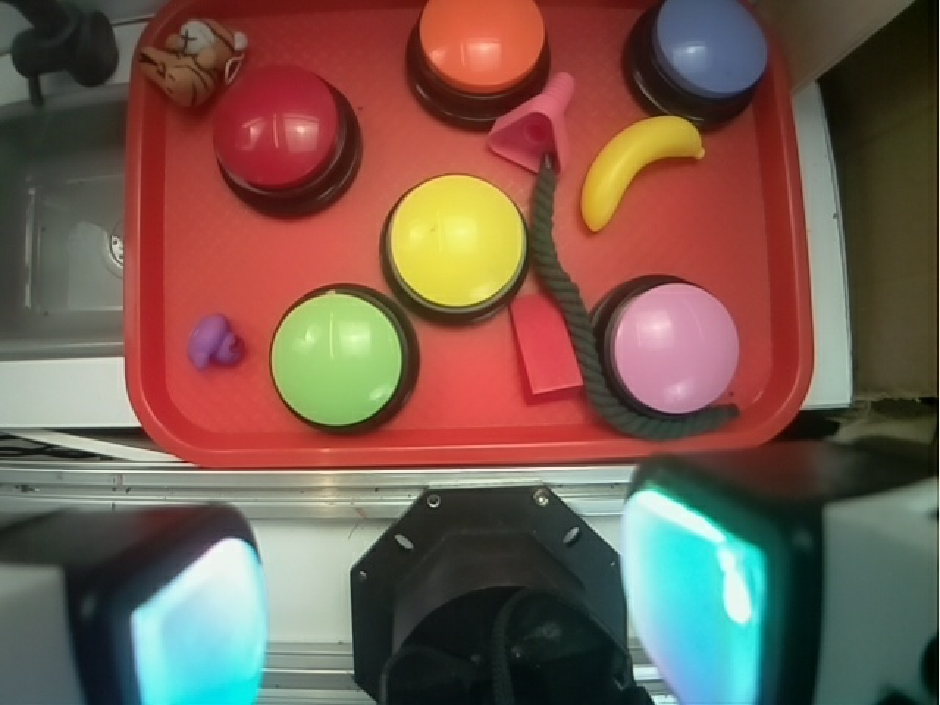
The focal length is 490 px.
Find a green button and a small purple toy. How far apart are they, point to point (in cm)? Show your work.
Green button: pixel (344, 357), depth ~ 25.6 cm
Small purple toy: pixel (216, 341), depth ~ 26.5 cm
Difference across the image ~ 7.4 cm
Depth difference = 26.5 - 25.6 = 0.9 cm
Total distance = sqrt(difference across the image**2 + depth difference**2) = sqrt(7.4**2 + 0.9**2) = 7.5 cm
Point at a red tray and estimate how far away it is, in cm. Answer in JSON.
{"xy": [163, 294], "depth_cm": 28.8}
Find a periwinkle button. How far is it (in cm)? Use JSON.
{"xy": [711, 47], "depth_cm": 26.1}
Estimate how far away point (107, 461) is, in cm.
29.1
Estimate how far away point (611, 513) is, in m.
0.281
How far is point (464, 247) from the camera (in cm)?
25.8
